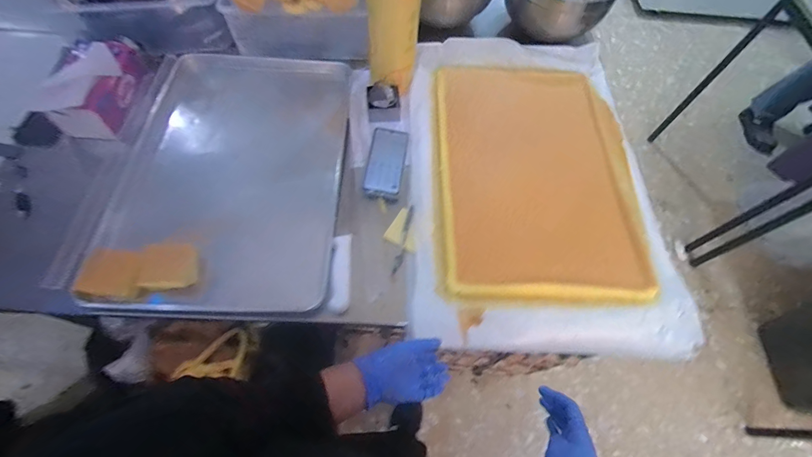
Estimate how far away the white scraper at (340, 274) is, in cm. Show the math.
Edge pixels: (346, 234), (337, 314)
Real span parallel to the image plane ≈ 14.4 cm
Span in pixels = √((346 - 337)² + (314 - 234)²) = 81 px
Focal length ≈ 360 px
Distance = focal length · real span / span in pixels = 360 · 14.4 / 81 = 64.0 cm
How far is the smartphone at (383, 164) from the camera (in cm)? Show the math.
Edge pixels: (392, 129), (378, 197)
Real span parallel to the image plane ≈ 14.2 cm
Span in pixels = √((392 - 378)² + (197 - 129)²) = 69 px
Distance = focal length · real span / span in pixels = 360 · 14.2 / 69 = 74.1 cm
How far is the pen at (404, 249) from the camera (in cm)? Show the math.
Edge pixels: (413, 206), (394, 275)
Real span parallel to the image plane ≈ 13.3 cm
Span in pixels = √((413 - 394)² + (275 - 206)²) = 72 px
Distance = focal length · real span / span in pixels = 360 · 13.3 / 72 = 66.5 cm
